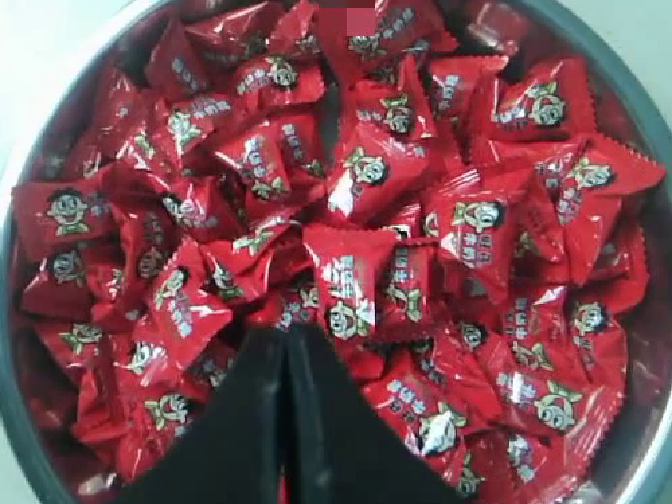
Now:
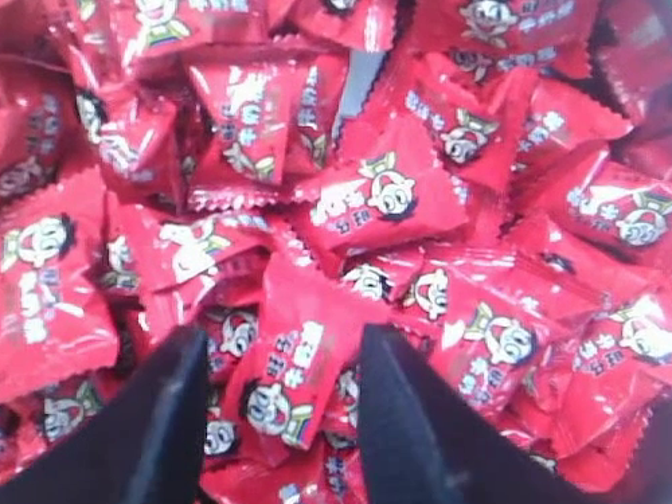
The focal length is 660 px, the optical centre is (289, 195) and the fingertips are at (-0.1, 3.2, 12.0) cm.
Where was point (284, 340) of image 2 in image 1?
[331, 273]
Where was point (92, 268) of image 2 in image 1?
[204, 284]
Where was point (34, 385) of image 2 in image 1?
[193, 355]
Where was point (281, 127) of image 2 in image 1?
[276, 157]
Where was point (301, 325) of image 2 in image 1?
[339, 260]
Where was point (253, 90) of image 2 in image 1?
[250, 145]
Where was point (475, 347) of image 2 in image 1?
[461, 228]
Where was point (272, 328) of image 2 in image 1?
[322, 271]
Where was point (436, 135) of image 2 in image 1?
[381, 124]
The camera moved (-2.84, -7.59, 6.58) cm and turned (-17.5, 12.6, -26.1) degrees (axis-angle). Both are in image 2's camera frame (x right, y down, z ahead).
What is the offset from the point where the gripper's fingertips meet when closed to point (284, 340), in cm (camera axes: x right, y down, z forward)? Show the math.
Same point in image 1: (331, 273)
Lens distortion: small
Without the rotation = (331, 273) rotated by (17.5, -12.6, 26.1) degrees = (195, 53)
Disparity in y = 53 - 340 = -287 px
Pixels from centre = 53 - 195 = -142 px
Depth = (focal length * move down - pixels from centre * move ahead) / disparity = (660 * (-7.59) - (-142) * 6.58) / (-287) = (-5009.4 - (-934.36)) / (-287) = -4075.04 / (-287) = 14.2 cm
Right of the camera = (x - centre x) * depth / focal length = (284 - 289) * 14.2 / 660 = -0.1 cm
Down from the camera = (y - centre y) * depth / focal length = (340 - 195) * 14.2 / 660 = 3.1 cm
From the fingertips = (right, down, depth) - fingertips = (-0.1, 3.1, 14.2) - (-0.1, 3.2, 12.0) = (0.0, -0.1, 2.2) cm
Would the fingertips close on that exact spot? no
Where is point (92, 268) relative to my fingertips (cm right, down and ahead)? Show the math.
Same point in image 1: (204, 284)
Lens distortion: small
Without the rotation = (204, 284) rotated by (17.5, -12.6, 26.1) degrees = (65, 1)
Disparity in y = 1 - 268 = -267 px
Pixels from centre = 1 - 195 = -194 px
Depth = (focal length * move down - pixels from centre * move ahead) / disparity = (660 * (-7.59) - (-194) * 6.58) / (-267) = (-5009.4 - (-1276.52)) / (-267) = -3732.88 / (-267) = 14.0 cm
Right of the camera = (x - centre x) * depth / focal length = (92 - 289) * 14.0 / 660 = -4.2 cm
Down from the camera = (y - centre y) * depth / focal length = (268 - 195) * 14.0 / 660 = 1.5 cm
From the fingertips = (right, down, depth) - fingertips = (-4.2, 1.5, 14.0) - (-0.1, 3.2, 12.0) = (-4.1, -1.7, 2.0) cm
Would the fingertips close on that exact spot? no
